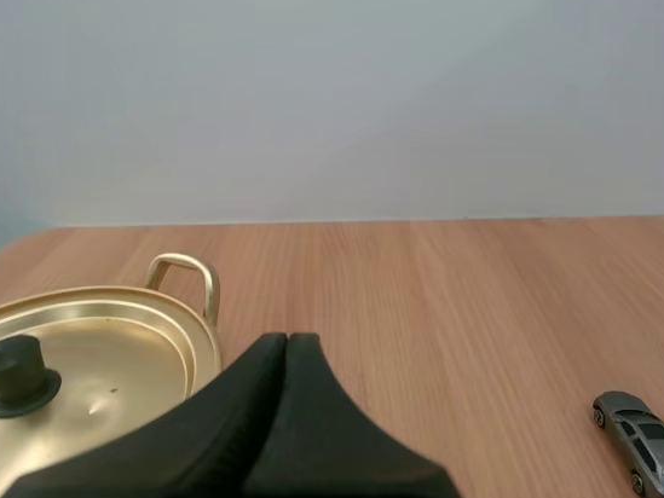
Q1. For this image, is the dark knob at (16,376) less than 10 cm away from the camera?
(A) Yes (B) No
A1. (B) No

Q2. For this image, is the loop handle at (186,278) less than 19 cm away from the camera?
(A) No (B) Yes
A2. (A) No

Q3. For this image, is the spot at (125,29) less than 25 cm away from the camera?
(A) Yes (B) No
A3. (B) No

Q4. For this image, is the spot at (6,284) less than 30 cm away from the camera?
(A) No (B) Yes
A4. (A) No

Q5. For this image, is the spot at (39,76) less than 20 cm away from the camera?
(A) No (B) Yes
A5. (A) No

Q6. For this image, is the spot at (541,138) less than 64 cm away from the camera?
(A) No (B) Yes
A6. (B) Yes

